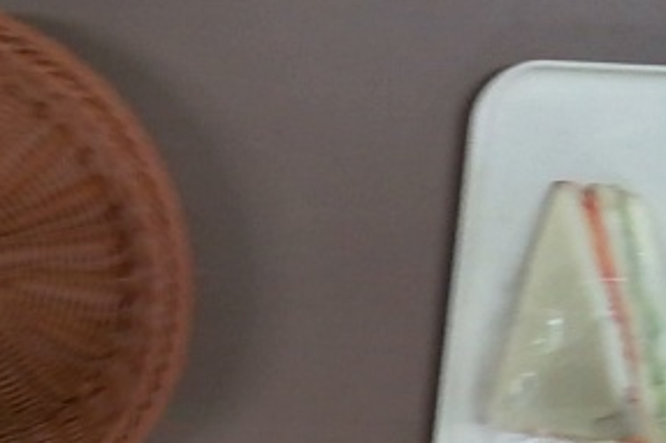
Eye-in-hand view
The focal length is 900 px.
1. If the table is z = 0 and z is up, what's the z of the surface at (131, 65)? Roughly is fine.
0 millimeters
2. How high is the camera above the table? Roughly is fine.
497 millimeters
